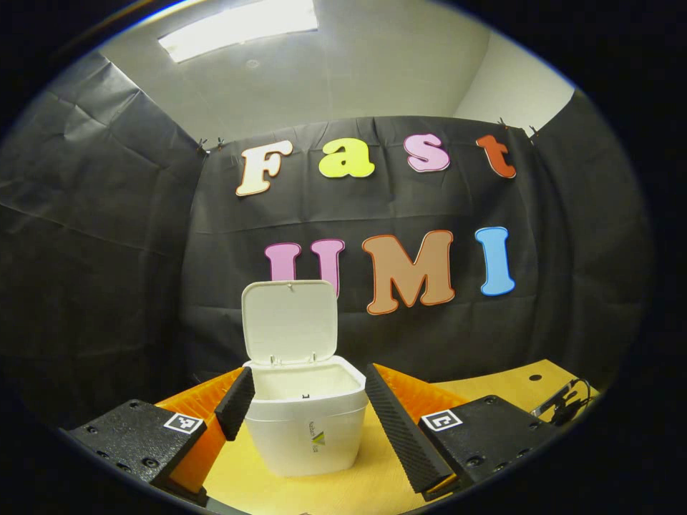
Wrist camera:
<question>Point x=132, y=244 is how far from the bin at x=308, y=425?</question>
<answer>76.6 cm</answer>
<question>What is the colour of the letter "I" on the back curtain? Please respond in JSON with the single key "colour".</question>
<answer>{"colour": "blue"}</answer>
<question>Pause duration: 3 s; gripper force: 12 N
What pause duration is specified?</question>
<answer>3 s</answer>
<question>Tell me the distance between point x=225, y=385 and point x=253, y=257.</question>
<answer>79.4 cm</answer>
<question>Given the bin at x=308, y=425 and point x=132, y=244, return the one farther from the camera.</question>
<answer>point x=132, y=244</answer>
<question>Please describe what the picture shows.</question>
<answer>A wide-angle view shows a two-fingered gripper in front of a white lidded bin on a wooden table, with colourful letters reading "Fast UMI" on a black curtain behind it.</answer>
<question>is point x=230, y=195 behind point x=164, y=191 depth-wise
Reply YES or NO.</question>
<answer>YES</answer>
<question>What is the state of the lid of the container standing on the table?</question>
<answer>Open</answer>
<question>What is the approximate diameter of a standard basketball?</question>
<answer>About 24 centimetres</answer>
